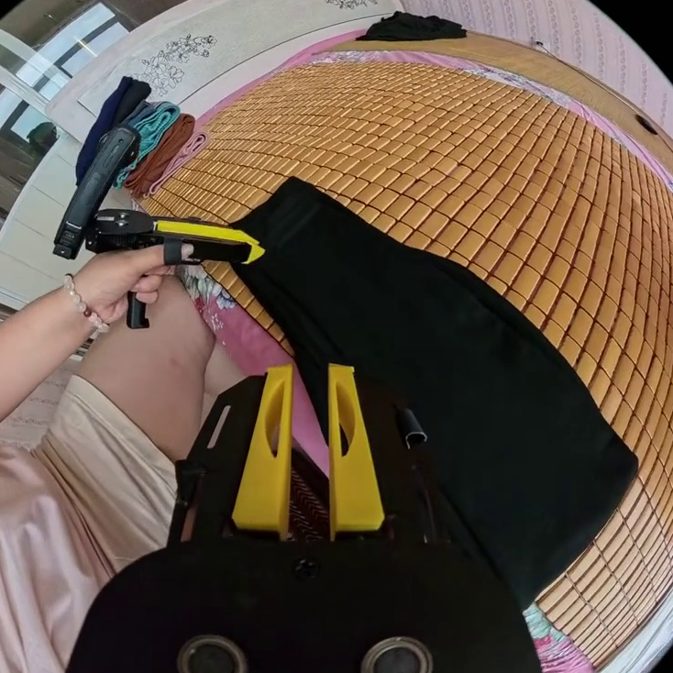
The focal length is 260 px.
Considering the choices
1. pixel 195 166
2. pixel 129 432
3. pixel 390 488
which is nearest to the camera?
pixel 390 488

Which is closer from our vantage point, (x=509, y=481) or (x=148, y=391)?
(x=509, y=481)

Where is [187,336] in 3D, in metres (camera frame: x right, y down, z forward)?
(-0.256, -0.006, 0.397)

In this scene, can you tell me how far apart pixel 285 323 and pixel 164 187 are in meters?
0.703

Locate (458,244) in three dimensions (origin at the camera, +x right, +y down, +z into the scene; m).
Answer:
(0.151, -0.115, 0.291)

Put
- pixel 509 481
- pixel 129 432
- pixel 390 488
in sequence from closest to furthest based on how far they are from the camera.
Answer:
pixel 390 488, pixel 509 481, pixel 129 432

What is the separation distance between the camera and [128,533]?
0.152m

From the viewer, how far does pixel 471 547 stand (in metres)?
0.172

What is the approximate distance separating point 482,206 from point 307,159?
0.310 m

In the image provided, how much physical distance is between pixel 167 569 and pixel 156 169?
944mm

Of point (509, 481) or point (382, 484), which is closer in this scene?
point (382, 484)

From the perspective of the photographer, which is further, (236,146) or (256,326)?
(236,146)

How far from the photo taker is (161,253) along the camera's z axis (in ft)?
0.664

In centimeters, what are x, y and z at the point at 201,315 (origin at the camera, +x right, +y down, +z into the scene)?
(-24.8, -4.3, 43.3)

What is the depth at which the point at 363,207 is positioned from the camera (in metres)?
0.343

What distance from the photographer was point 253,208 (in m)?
0.408

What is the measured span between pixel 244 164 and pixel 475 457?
653 millimetres

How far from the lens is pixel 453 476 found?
20.3 cm

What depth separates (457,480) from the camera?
20.1 centimetres

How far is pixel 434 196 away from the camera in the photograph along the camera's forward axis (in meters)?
0.322

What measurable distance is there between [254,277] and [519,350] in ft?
1.071

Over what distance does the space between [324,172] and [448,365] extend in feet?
1.185

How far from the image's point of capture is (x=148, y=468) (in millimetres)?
225
